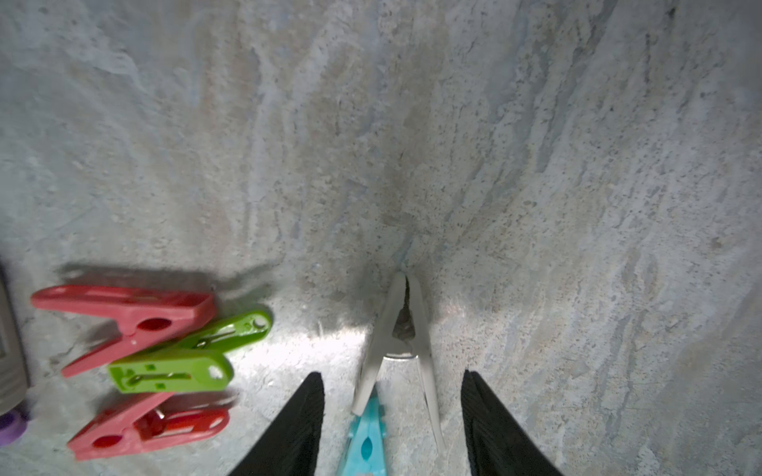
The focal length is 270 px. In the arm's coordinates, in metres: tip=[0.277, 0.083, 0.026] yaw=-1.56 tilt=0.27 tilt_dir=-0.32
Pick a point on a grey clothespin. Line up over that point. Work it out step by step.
Grey clothespin: at (387, 331)
Where the gripper would land: (381, 351)
Error right in the picture ≈ 0.002 m
Error up in the picture ≈ 0.009 m
Picture right, in the arm's axes = (cos(yaw), sin(yaw)) = (cos(-1.56), sin(-1.56)) = (0.011, -1.000)
Picture up, in the arm's axes = (-sin(yaw), cos(yaw)) = (1.000, 0.011)
Move = error right × picture right + error up × picture up = 0.002 × (0.011, -1.000) + 0.009 × (1.000, 0.011) = (0.009, -0.002) m
Goal = tip + move = (0.277, 0.083) + (0.009, -0.002) = (0.286, 0.081) m
Length of the move = √(0.009² + (-0.002)²) = 0.009 m
Already lined up (within 0.02 m)? 0.009 < 0.02, so yes
